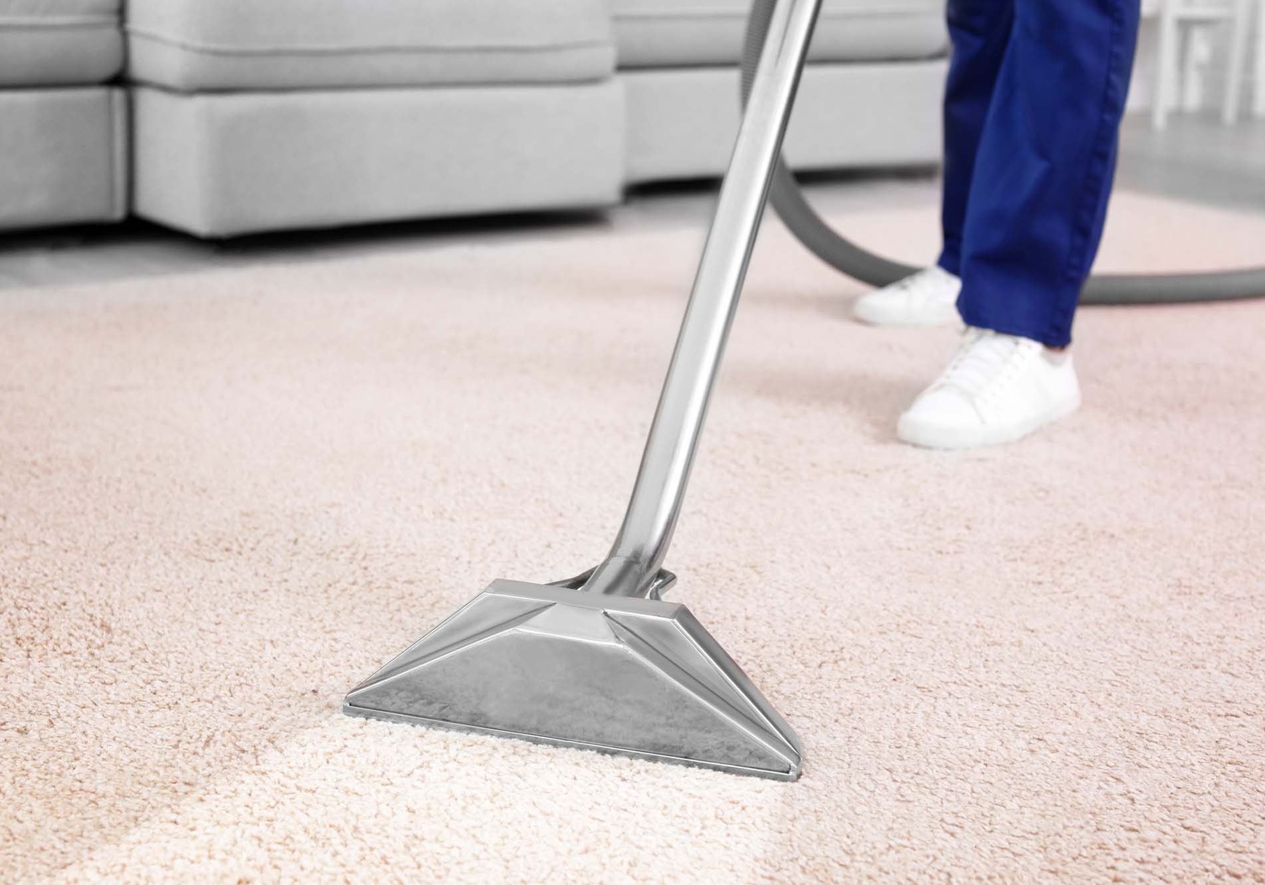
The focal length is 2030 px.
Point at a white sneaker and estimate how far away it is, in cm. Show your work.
Position in the image: (992, 393)
Edges: (895, 428), (1071, 365)
Size in the image = √((1071 - 895)² + (428 - 365)²) = 187 px
Real size ≈ 20.4 cm
Depth = focal length · real size / size in the image = 2030 · 20.4 / 187 = 221.5 cm
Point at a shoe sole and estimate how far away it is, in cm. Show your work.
Position in the image: (976, 438)
Edges: (898, 439), (1079, 407)
Size in the image = √((1079 - 898)² + (439 - 407)²) = 184 px
Real size ≈ 19.9 cm
Depth = focal length · real size / size in the image = 2030 · 19.9 / 184 = 219.5 cm
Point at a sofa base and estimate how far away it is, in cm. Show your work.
Position in the image: (372, 153)
Edges: (137, 165), (622, 142)
Size in the image = √((622 - 137)² + (165 - 142)²) = 486 px
Real size ≈ 78.2 cm
Depth = focal length · real size / size in the image = 2030 · 78.2 / 486 = 326.6 cm
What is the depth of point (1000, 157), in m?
2.20
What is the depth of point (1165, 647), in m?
1.72
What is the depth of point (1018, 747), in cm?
157.1
